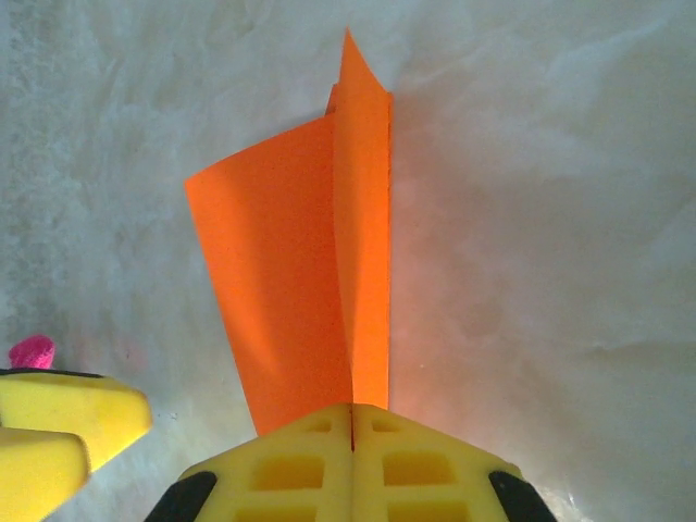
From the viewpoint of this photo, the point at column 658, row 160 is 9 centimetres away.
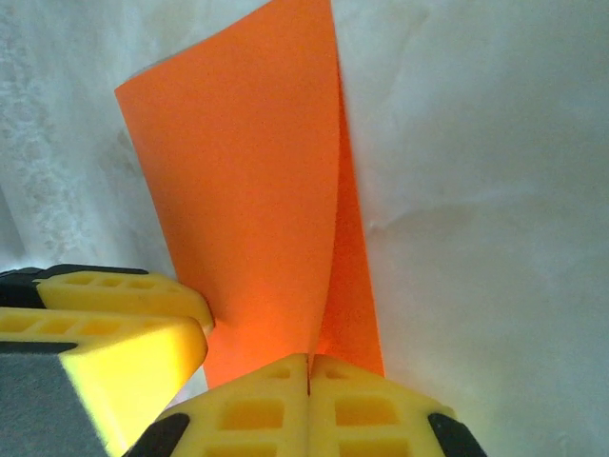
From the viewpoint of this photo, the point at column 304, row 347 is 10 centimetres away.
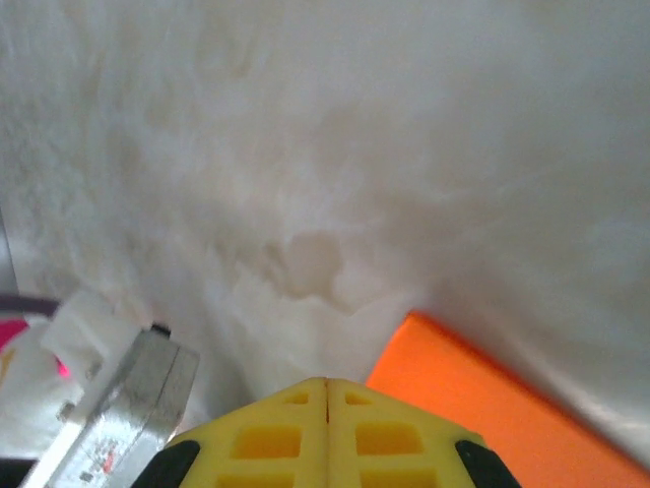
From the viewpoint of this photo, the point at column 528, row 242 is 9 centimetres away.
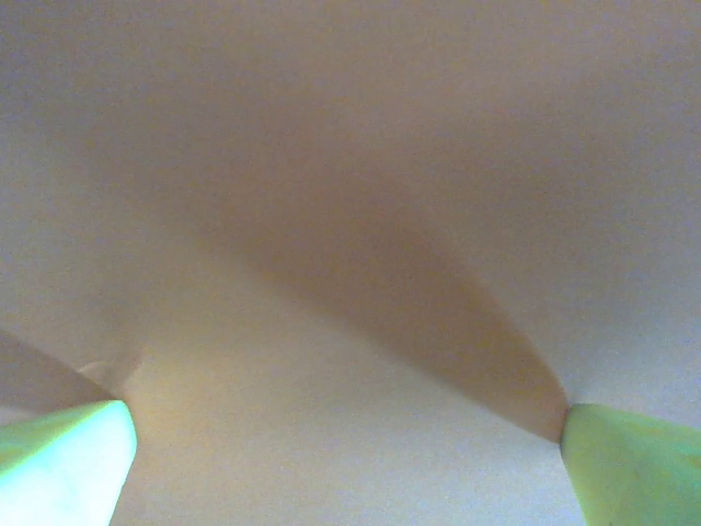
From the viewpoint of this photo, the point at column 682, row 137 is 7 centimetres away.
